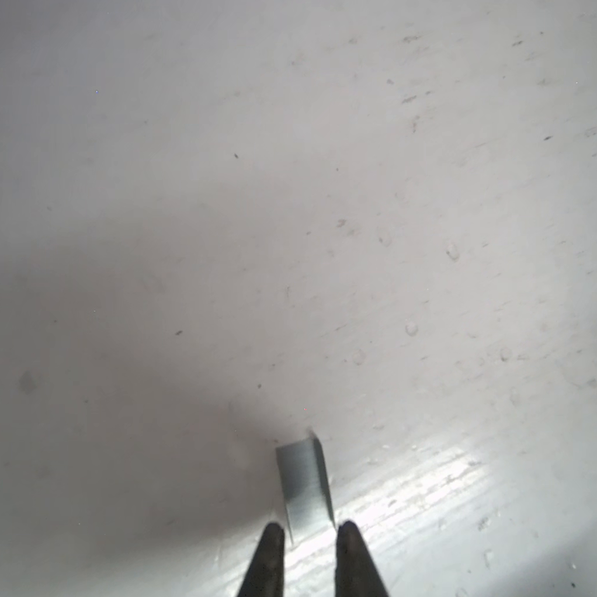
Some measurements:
- Find the distance between the short silvery staple strip and the camera. A rough figure will do.
- 4 inches
